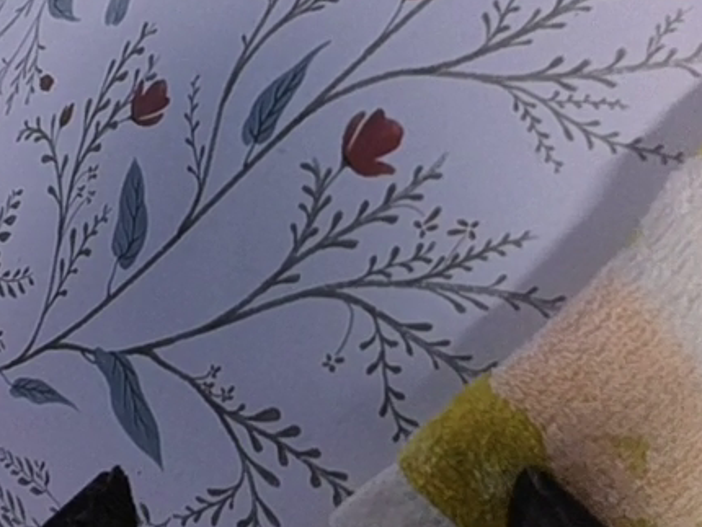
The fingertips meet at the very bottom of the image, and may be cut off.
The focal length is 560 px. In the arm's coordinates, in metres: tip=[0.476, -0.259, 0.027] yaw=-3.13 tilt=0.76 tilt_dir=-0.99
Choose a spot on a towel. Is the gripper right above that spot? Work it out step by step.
Towel: pixel (681, 394)
Spot straight below the gripper: (348, 487)
Gap right in the picture: about 0.063 m
Gap up in the picture: about 0.019 m
Picture right, in the arm's axes = (cos(yaw), sin(yaw)) = (cos(-3.13), sin(-3.13)) = (-1.000, -0.012)
Picture up, in the arm's axes = (-sin(yaw), cos(yaw)) = (0.012, -1.000)
Move = gap right * picture right + gap up * picture up = 0.063 * (-1.000, -0.012) + 0.019 * (0.012, -1.000) = (-0.063, -0.020) m
Goal = tip + move = (0.476, -0.259) + (-0.063, -0.020) = (0.413, -0.279) m
Length of the move = sqrt((-0.063)^2 + (-0.020)^2) = 0.066 m
Lined up (within 0.02 m)? 0.066 >= 0.02, so no
